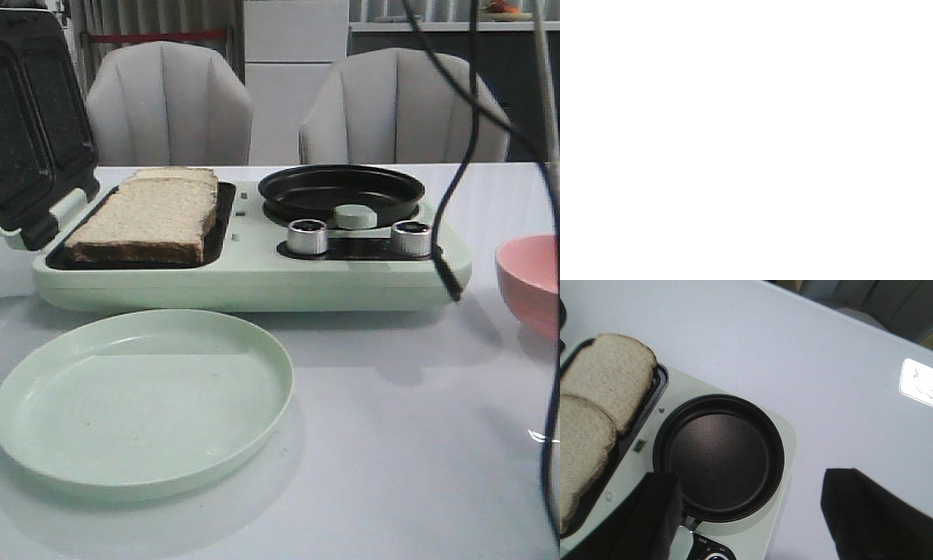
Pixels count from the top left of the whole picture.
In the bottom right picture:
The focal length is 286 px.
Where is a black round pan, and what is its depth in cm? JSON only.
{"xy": [718, 455], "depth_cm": 37.9}
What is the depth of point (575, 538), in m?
0.31
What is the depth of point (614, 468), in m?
0.35
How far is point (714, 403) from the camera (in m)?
0.39
